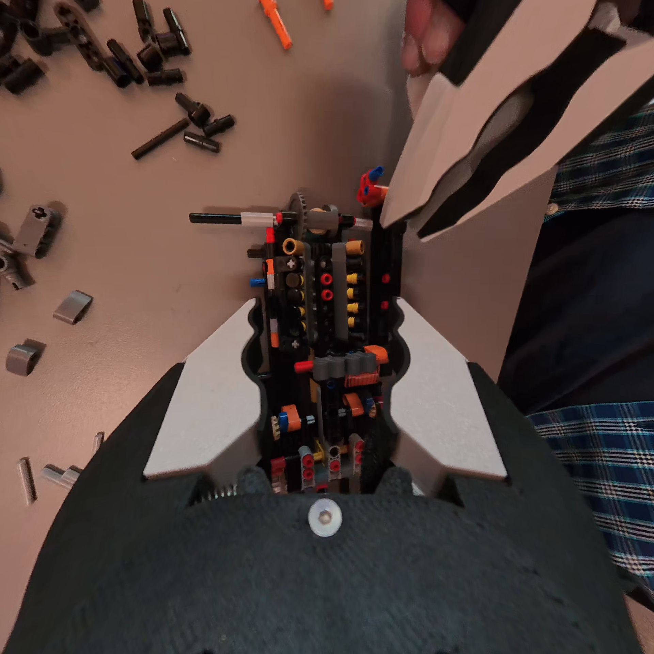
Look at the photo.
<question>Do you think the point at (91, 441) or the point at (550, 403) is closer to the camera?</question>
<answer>The point at (91, 441)</answer>
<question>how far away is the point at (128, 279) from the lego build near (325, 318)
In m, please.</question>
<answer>0.103m</answer>
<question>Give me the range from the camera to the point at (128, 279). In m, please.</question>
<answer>0.141m</answer>
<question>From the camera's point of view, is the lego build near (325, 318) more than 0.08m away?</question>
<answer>Yes</answer>
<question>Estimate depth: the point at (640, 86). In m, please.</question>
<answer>0.103m</answer>
